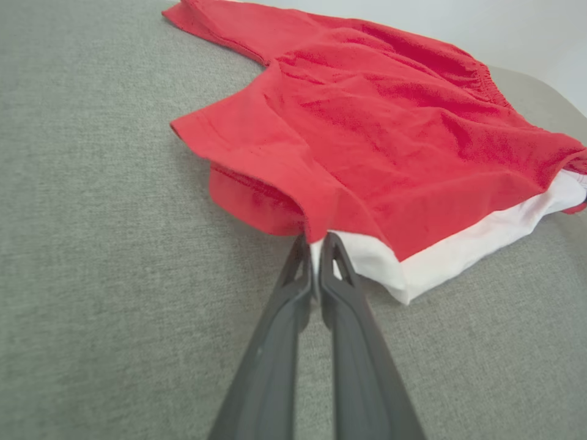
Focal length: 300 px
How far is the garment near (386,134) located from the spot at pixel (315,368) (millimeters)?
approx. 148 mm
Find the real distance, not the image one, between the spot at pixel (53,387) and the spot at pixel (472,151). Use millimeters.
approx. 264 mm
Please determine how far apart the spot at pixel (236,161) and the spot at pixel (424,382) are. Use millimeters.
approx. 130 mm
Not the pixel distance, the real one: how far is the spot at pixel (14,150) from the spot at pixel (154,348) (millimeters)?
approx. 108 mm
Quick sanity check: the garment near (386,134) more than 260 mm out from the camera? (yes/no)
no
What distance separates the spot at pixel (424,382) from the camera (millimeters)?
approx. 136 mm
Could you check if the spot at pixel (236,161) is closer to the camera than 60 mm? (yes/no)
no
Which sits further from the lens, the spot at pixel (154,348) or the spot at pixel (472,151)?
the spot at pixel (472,151)
